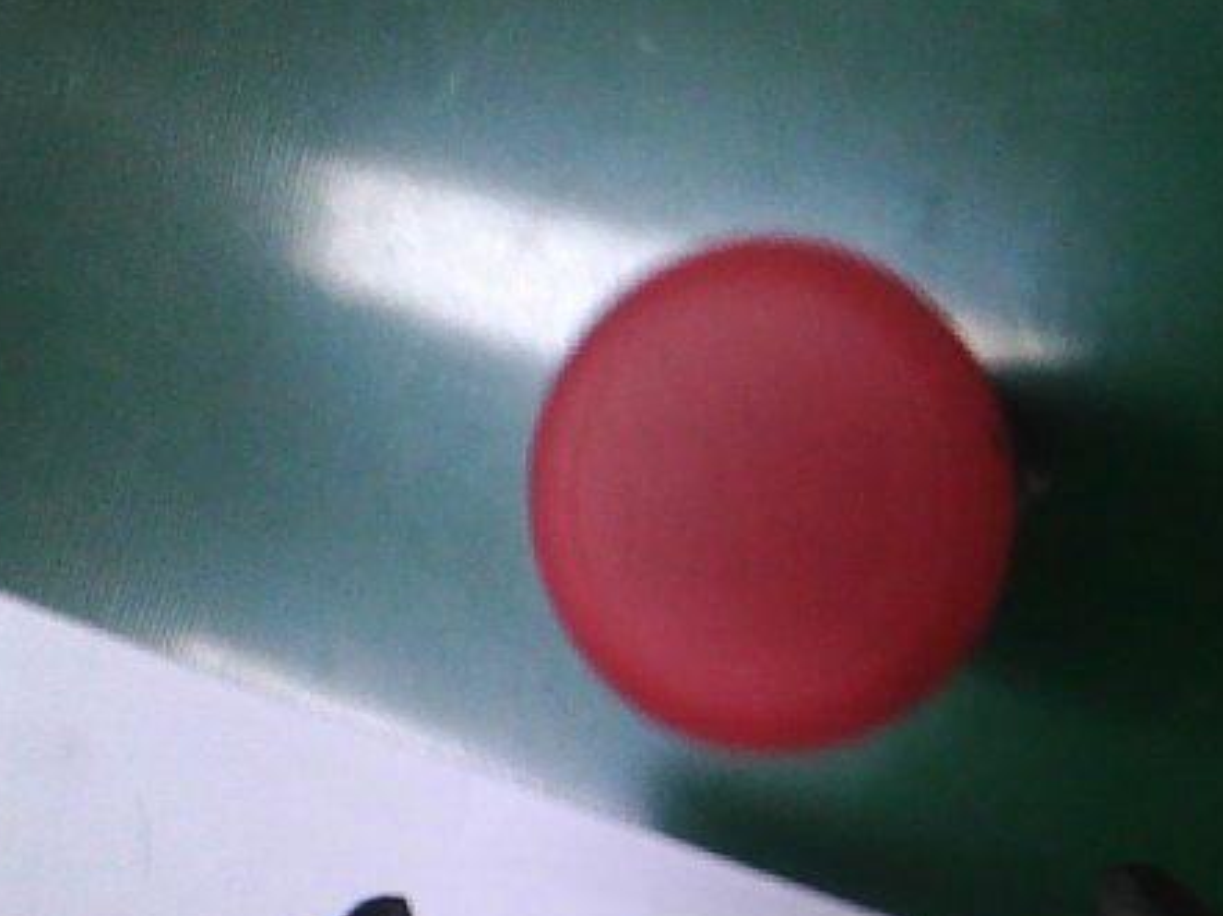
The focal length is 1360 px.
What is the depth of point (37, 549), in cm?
19.8
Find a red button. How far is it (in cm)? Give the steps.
Position in the image: (773, 474)
Edges: (636, 292), (911, 704)
Apparent size = √((911 − 636)² + (704 − 292)²) = 495 px
Real size ≈ 4.0 cm
Distance = focal length × real size / apparent size = 1360 × 4.0 / 495 = 11.0 cm
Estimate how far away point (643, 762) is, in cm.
18.6
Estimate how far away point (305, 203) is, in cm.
18.4
